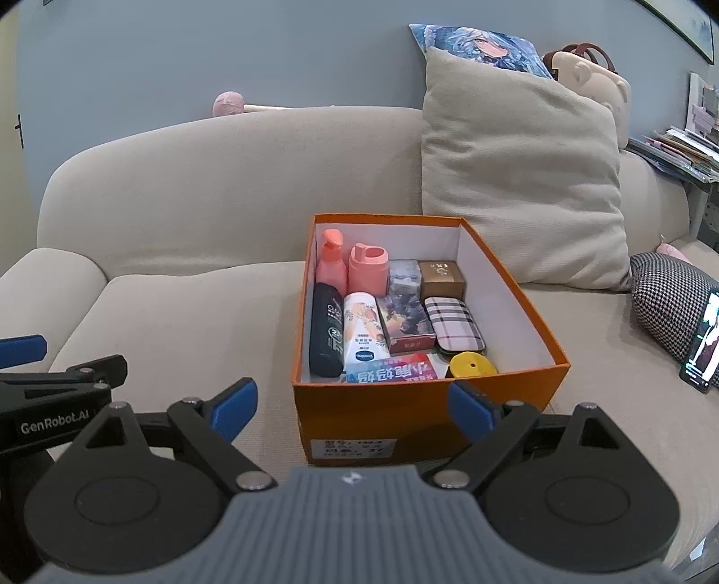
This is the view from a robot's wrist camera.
Question: distance from the beige sofa seat at 188,323 to the brown box at 440,277?
[a] 122 cm [b] 227 cm [c] 36 cm [d] 66 cm
Answer: [c]

Question: I want to know how far the pink cup at 367,267 is from the camera.
[a] 67 cm [b] 108 cm [c] 174 cm [d] 41 cm
Answer: [d]

Question: Find which of the black bottle at 326,337 and the beige sofa seat at 188,323 lies farther from the camera.
[a] the black bottle [b] the beige sofa seat
Answer: [b]

Question: Is the orange box at 405,418 nearer to the camera than the white tube at 363,333, or the other way round?
[a] the white tube [b] the orange box
Answer: [b]

